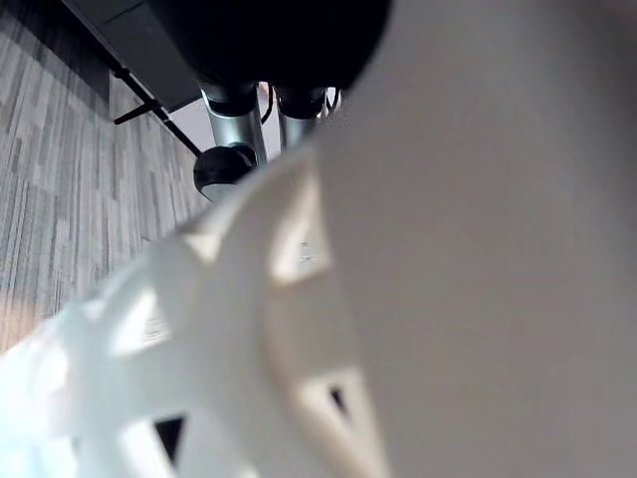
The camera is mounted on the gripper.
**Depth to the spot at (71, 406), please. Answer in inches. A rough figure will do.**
3 in

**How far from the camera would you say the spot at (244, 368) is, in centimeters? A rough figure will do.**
7 cm

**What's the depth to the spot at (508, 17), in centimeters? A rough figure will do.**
6 cm

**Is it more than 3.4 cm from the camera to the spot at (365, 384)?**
Yes

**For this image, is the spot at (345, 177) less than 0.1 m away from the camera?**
Yes

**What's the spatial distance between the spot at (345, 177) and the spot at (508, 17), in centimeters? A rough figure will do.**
5 cm

